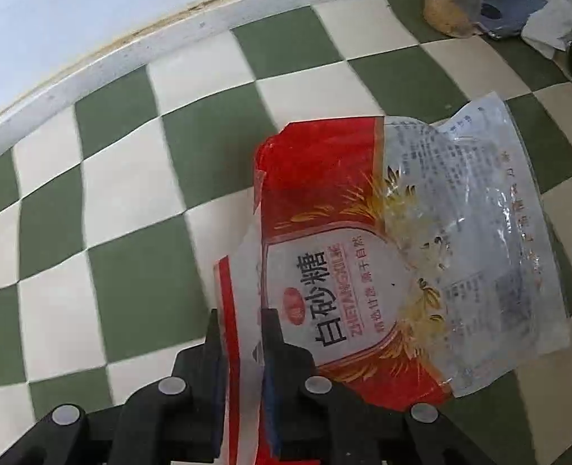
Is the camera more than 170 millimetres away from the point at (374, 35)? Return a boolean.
True
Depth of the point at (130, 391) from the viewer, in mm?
173 millimetres
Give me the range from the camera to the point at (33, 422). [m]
0.164 metres
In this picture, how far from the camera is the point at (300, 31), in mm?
275 millimetres
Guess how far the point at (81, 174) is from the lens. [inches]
9.3 inches
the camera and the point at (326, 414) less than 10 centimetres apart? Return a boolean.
True
